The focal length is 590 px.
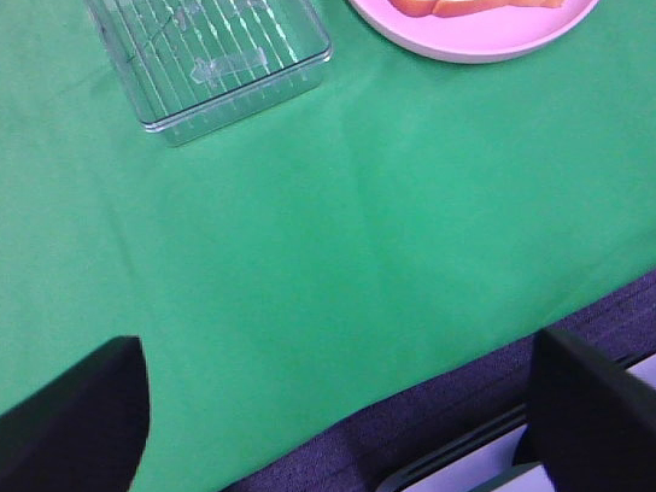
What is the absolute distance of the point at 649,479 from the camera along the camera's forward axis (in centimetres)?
8.1

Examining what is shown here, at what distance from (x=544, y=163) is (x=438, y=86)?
9.3 cm

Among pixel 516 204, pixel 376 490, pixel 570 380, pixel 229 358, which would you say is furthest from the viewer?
pixel 376 490

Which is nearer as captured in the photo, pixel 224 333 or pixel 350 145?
pixel 224 333

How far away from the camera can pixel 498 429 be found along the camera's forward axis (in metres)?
0.90

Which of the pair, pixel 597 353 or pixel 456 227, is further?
pixel 456 227

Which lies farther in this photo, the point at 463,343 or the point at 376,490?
the point at 376,490

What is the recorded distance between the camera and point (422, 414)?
41.05 inches

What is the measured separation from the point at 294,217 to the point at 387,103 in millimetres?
108

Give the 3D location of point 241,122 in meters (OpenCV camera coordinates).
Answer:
(-0.061, -0.088, 0.419)

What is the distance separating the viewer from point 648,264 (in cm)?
40.4

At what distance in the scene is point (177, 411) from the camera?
374 millimetres

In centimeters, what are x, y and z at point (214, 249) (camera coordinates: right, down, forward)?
(-7.6, 0.2, 39.8)

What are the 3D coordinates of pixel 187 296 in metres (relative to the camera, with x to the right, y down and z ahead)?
(-0.091, 0.032, 0.391)

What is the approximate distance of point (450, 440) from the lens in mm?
1025

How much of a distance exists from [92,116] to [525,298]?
32.1cm

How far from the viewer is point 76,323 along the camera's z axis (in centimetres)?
38.5

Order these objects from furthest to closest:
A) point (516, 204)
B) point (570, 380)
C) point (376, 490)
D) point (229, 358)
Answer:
1. point (376, 490)
2. point (516, 204)
3. point (229, 358)
4. point (570, 380)

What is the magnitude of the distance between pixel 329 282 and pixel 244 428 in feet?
0.34

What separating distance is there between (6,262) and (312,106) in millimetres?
228

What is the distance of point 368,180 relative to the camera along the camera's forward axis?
1.347 ft

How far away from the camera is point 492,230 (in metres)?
0.41

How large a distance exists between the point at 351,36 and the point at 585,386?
0.38 m
